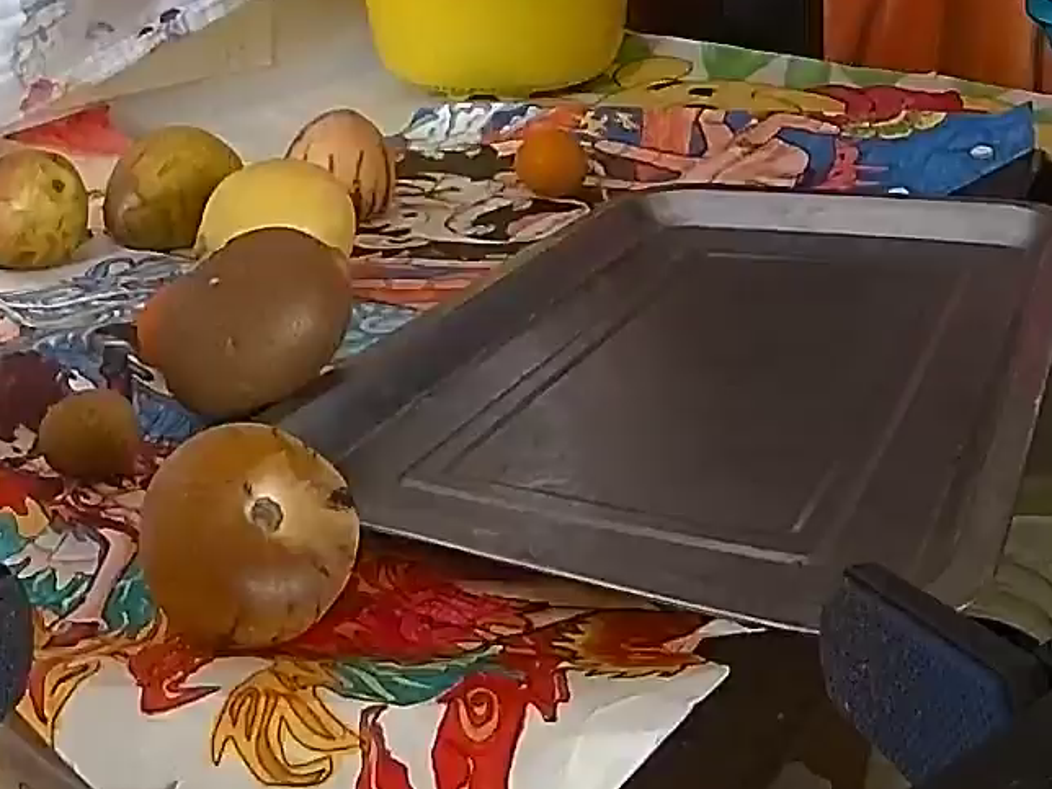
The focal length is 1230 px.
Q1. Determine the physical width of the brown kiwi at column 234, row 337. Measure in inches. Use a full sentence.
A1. The physical width of the brown kiwi at column 234, row 337 comes out to 2.5 in.

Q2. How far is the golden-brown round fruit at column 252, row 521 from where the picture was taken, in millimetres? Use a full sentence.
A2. The z-distance from the camera to the golden-brown round fruit at column 252, row 521 is 250 mm.

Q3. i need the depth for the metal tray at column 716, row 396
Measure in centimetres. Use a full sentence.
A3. The distance from the camera to the metal tray at column 716, row 396 is 36.5 cm.

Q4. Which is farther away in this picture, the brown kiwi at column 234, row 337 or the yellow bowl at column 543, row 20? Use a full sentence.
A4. In this photo, of the brown kiwi at column 234, row 337 and the yellow bowl at column 543, row 20, the more distant one is the yellow bowl.

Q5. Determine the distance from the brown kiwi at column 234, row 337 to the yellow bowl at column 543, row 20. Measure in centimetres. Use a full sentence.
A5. As the crow flies, the brown kiwi at column 234, row 337 to the yellow bowl at column 543, row 20 is 46.5 cm.

